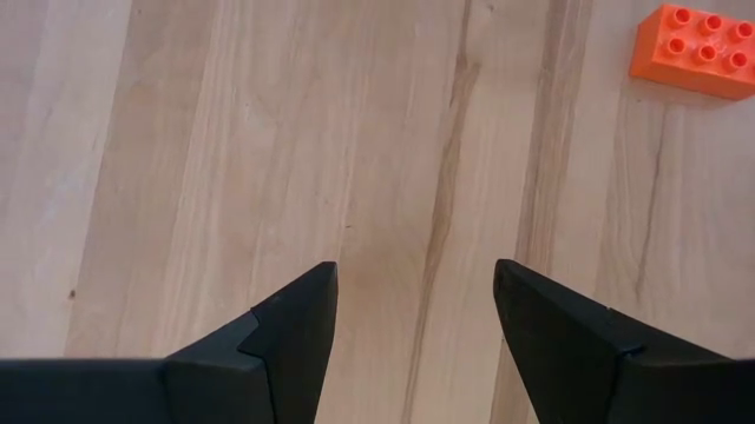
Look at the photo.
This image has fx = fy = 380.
Horizontally, the orange brick @ [696, 42] is offset from the gripper to the right.
Ignoring sideways offset, the orange brick @ [696, 42] is ahead of the fingertips along the approach axis by 116 mm.
In the wrist view, the vertical jog that puts the tool tip in line with the orange brick @ [696, 42] is 73 mm up.
